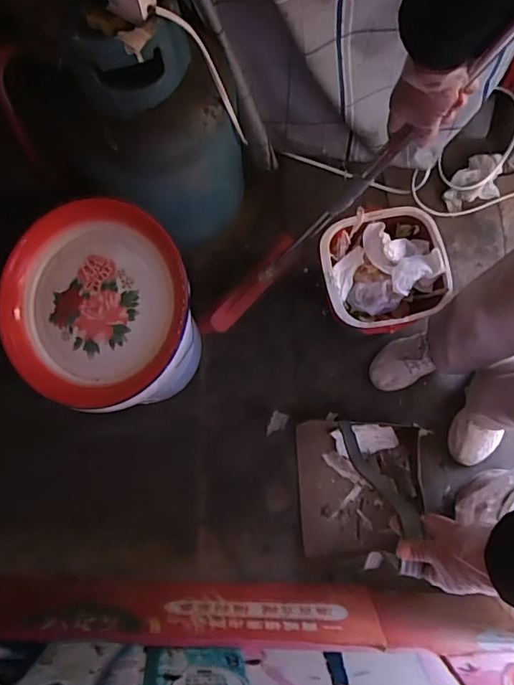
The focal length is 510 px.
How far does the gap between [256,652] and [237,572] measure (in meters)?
0.29

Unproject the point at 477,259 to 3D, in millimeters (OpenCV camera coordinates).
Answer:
(544, -206, 1235)

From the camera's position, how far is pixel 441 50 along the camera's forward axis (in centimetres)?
44.9

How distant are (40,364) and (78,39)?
48.7 centimetres

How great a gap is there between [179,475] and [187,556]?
0.17 meters

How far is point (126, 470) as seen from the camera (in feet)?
3.76

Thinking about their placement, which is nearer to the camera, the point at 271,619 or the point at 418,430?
the point at 271,619

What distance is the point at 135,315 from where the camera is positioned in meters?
0.86

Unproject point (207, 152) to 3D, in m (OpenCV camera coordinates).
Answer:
(-0.081, -0.317, 0.850)

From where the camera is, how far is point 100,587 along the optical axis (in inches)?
41.48

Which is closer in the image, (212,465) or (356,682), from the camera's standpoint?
(356,682)

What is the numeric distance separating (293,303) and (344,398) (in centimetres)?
25.8

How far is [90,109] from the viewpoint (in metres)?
0.74

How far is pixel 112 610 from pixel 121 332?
529 millimetres

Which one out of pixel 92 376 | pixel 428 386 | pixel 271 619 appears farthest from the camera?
pixel 428 386

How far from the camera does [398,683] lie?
2.386 feet

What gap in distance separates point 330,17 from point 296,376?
0.72 m

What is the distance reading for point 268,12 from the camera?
0.89 m

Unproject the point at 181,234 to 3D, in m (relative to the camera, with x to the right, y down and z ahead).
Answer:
(-0.154, -0.222, 1.049)

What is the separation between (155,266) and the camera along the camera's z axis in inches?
33.34

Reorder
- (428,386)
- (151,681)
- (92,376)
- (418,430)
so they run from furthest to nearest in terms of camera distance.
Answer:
1. (428,386)
2. (418,430)
3. (92,376)
4. (151,681)

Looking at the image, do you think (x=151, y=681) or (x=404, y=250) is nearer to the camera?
(x=151, y=681)

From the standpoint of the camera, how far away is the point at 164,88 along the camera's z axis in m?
0.75
